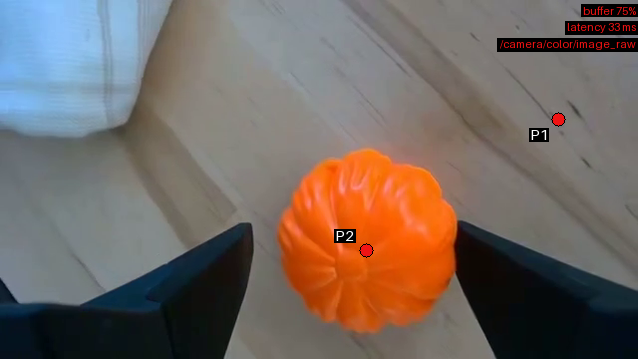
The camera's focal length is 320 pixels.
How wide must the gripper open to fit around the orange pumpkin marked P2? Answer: Maybe 51mm.
